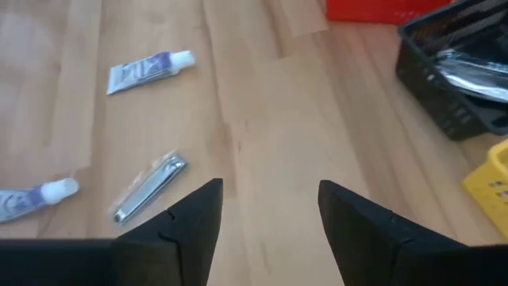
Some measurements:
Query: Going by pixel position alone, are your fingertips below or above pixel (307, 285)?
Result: Above
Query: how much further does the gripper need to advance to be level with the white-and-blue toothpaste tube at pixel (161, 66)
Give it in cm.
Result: 18.9 centimetres
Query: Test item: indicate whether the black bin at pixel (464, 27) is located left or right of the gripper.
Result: Right
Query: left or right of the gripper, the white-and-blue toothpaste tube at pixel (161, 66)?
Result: Left
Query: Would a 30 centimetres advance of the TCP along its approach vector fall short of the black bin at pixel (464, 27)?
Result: No
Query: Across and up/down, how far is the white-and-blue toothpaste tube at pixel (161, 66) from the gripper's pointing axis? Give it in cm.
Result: 10.7 centimetres left and 3.8 centimetres up
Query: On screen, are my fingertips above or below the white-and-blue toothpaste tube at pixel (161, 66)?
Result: Below
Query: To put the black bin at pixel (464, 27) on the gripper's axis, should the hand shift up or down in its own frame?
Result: Up
